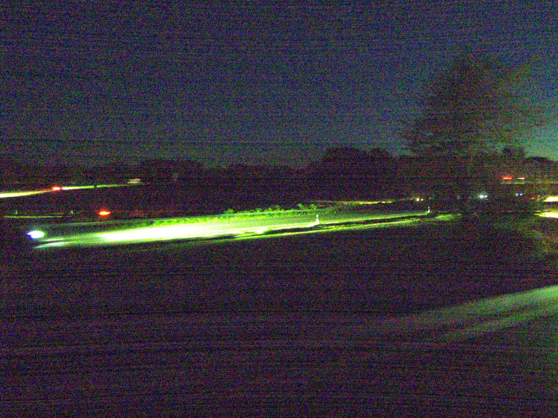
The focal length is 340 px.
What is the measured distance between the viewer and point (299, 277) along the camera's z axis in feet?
45.5

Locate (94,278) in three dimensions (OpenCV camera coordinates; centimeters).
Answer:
(-827, 303, 1574)

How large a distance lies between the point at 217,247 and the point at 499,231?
17584 millimetres

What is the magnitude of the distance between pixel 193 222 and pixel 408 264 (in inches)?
1270

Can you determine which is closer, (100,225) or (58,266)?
(58,266)

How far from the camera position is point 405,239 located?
25.7 meters

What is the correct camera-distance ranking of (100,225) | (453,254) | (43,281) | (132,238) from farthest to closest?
1. (100,225)
2. (132,238)
3. (453,254)
4. (43,281)

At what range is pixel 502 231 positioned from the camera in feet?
56.0

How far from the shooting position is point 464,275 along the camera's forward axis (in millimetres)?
11466

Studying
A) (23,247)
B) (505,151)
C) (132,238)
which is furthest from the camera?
(132,238)

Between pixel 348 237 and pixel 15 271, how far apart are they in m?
22.2

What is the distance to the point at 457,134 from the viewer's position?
18883 mm

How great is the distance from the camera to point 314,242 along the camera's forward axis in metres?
26.1

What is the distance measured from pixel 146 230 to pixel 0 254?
42.6 feet

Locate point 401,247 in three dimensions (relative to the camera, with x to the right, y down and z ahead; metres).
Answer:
(7.86, 2.36, 21.63)

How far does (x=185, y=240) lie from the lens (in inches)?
1197

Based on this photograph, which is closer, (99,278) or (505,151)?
(99,278)

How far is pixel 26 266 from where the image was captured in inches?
776

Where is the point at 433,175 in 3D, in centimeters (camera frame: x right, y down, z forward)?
(903, -188, 1974)

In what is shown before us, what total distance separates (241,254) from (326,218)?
28.9 meters

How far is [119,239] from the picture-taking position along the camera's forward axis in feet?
102

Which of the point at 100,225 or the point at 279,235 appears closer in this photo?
the point at 279,235

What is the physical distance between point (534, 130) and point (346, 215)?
3500 centimetres
